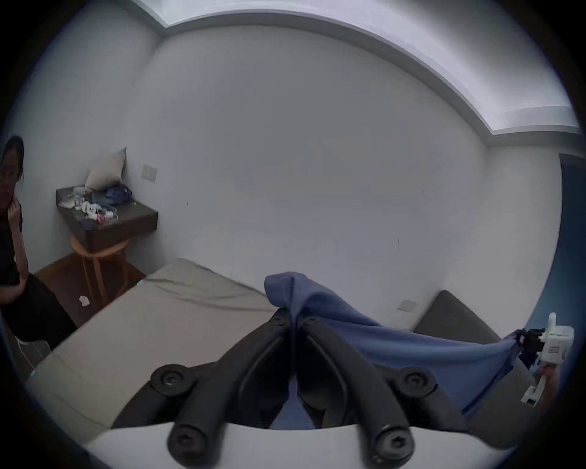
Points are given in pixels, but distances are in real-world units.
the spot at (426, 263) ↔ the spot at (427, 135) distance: 90.5cm.
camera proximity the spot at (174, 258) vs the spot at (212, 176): The spot at (212, 176).
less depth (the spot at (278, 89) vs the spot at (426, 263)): The spot at (278, 89).
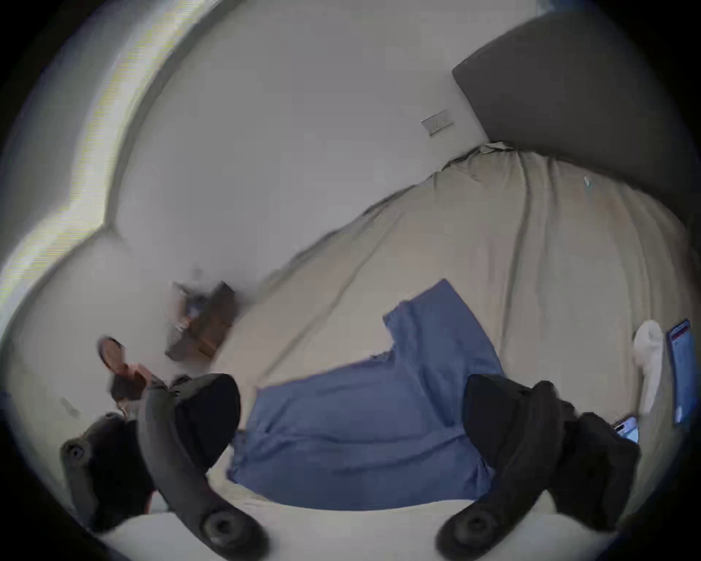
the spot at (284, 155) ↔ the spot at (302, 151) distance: 11.4cm.
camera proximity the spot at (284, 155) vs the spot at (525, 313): The spot at (525, 313).
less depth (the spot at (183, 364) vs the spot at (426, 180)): The spot at (426, 180).
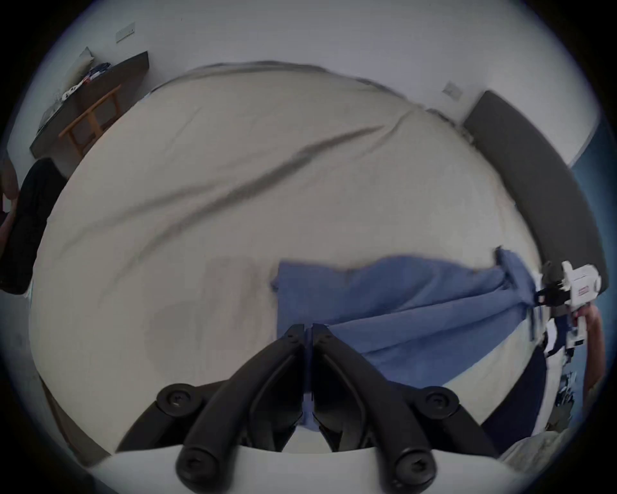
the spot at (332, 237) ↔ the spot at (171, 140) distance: 37.1cm.
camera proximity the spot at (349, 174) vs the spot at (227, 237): The spot at (227, 237).
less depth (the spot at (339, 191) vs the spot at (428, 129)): The spot at (339, 191).
